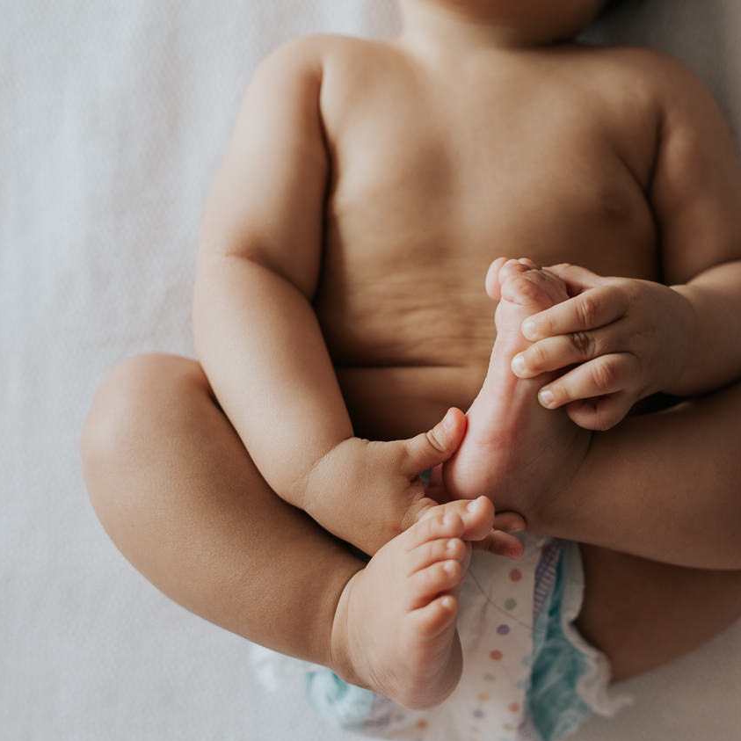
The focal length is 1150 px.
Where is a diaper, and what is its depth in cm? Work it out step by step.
Location: (500, 663)
Edges: (326, 718), (579, 634)
Apparent size = sqrt((579 - 326)**2 + (718 - 634)**2) = 267 px
Physical size ~ 12.0 cm
Distance = focal length * physical size / apparent size = 1150 * 12.0 / 267 = 51.7 cm
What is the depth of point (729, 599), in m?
0.533
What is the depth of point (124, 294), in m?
0.595
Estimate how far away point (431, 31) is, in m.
0.547
